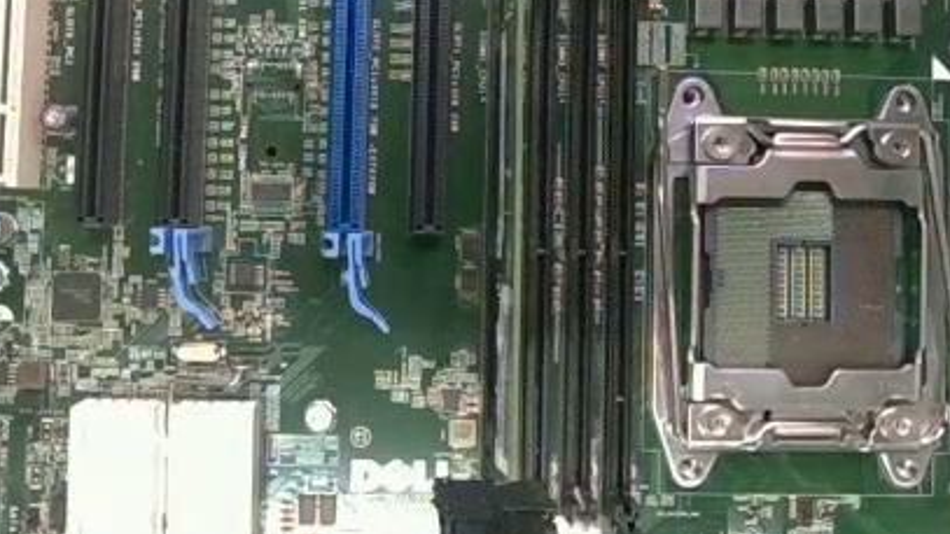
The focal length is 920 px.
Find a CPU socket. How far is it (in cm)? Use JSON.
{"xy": [808, 327], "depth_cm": 23.4}
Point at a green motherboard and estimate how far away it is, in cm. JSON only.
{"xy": [367, 413], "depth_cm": 23.2}
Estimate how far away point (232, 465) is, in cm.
22.1
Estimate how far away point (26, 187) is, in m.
0.225
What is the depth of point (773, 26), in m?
0.236
